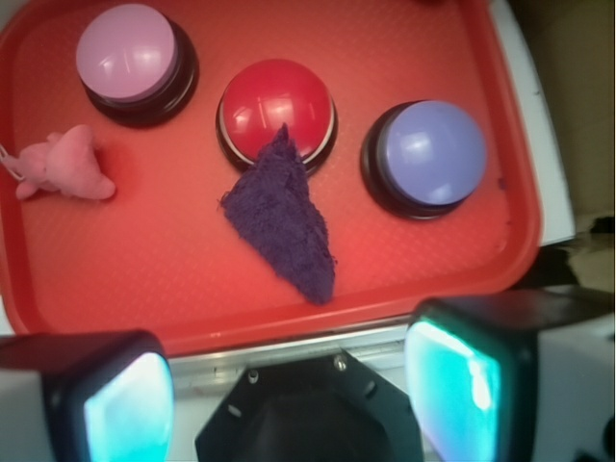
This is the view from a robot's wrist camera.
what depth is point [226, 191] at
0.238 metres.
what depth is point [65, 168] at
0.199 metres.
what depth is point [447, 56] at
0.252 metres.
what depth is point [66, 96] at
0.237 metres.
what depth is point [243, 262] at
0.237 metres.
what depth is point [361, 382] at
0.214 metres.
